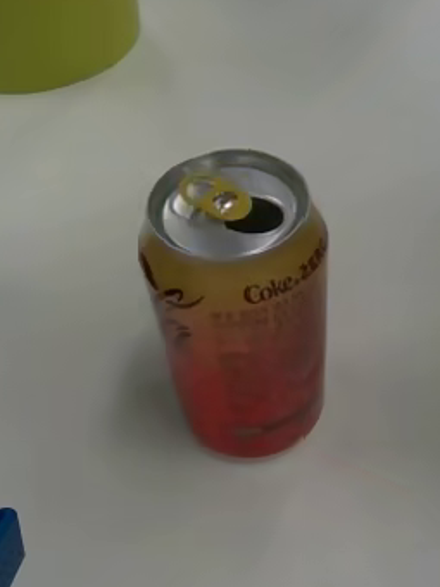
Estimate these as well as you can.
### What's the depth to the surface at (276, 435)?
0.279m.

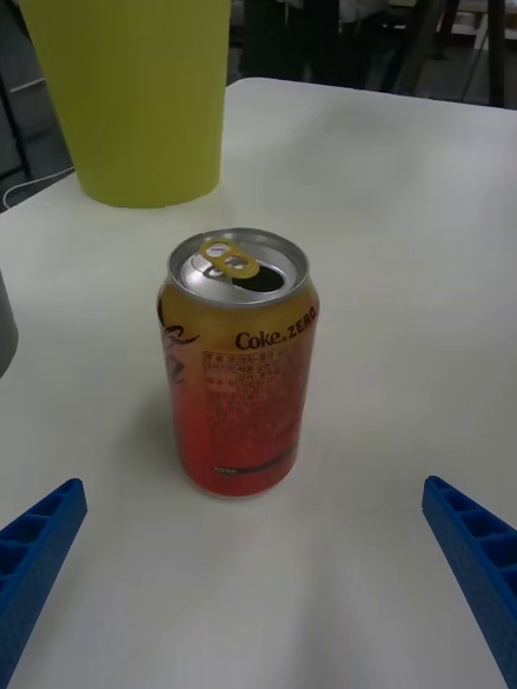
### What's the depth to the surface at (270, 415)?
0.194m.

